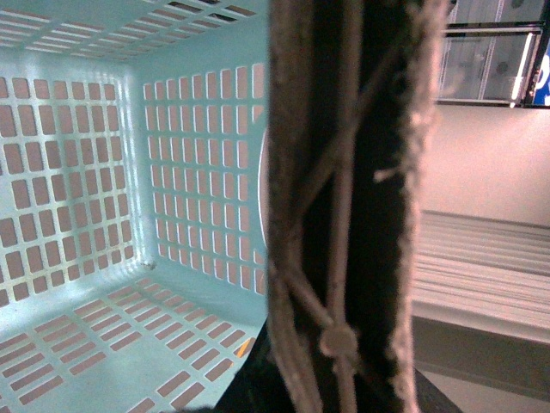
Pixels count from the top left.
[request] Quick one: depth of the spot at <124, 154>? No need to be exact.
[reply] 13 inches
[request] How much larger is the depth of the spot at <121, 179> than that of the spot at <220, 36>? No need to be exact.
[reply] 3 inches
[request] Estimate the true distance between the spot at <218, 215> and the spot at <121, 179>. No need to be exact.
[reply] 4 inches
